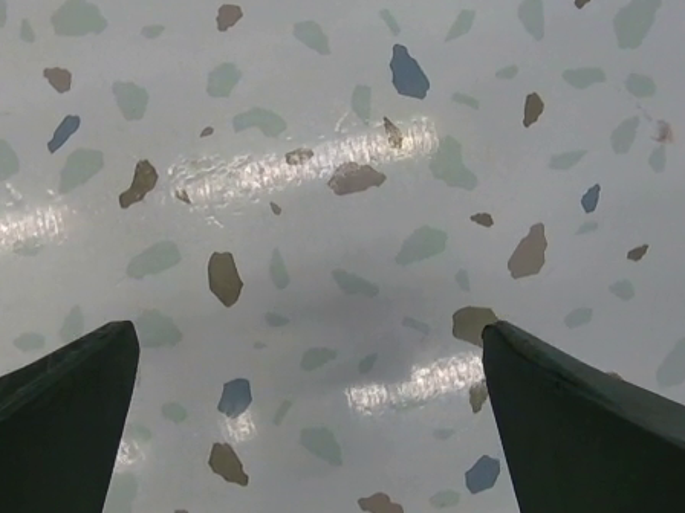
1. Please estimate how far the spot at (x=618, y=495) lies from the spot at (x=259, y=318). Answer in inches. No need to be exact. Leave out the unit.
6
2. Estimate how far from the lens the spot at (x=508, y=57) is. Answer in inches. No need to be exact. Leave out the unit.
9
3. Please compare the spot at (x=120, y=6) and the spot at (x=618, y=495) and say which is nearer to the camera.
spot at (x=618, y=495)
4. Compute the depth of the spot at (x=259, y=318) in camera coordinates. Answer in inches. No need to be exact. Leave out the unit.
9
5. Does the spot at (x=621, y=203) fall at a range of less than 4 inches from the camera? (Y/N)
N
